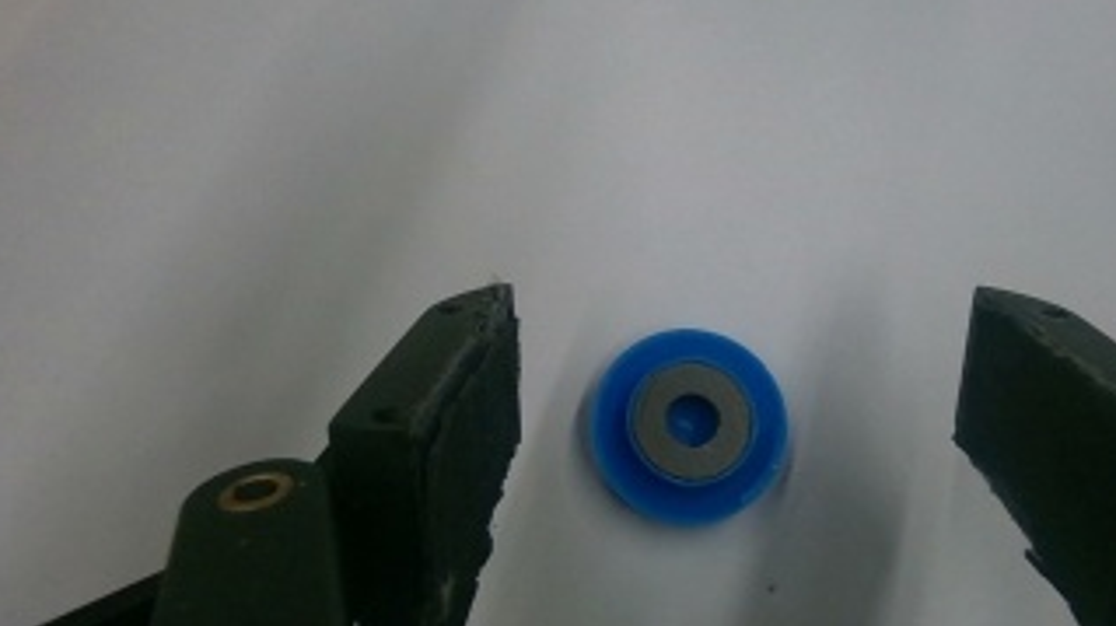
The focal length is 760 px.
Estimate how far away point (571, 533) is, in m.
0.12
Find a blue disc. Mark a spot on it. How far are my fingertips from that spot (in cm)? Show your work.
Where the fingertips would meet: at (740, 341), depth ≈ 11.4 cm
Blue disc: at (687, 470), depth ≈ 11.1 cm
Ahead = object depth − fingertip depth = 11.1 − 11.4 = -0.3 cm
Right of the fingertips ≈ -0.8 cm
Down from the fingertips ≈ 1.9 cm
Total distance = √(ahead² + right² + down²) = √((-0.3)² + (-0.8)² + 1.9²) = 2.1 cm
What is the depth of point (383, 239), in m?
0.13
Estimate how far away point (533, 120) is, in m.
0.14
